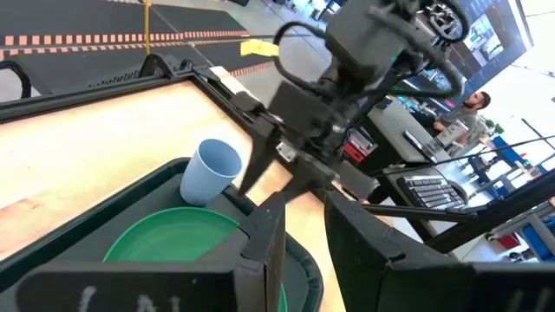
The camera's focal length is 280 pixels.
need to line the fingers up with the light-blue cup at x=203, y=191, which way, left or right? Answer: For the light-blue cup at x=203, y=191, it's left.
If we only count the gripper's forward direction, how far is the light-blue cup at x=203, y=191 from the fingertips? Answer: Approximately 297 millimetres.
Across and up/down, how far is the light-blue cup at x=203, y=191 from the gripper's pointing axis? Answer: Shift 130 millimetres left and 141 millimetres down.
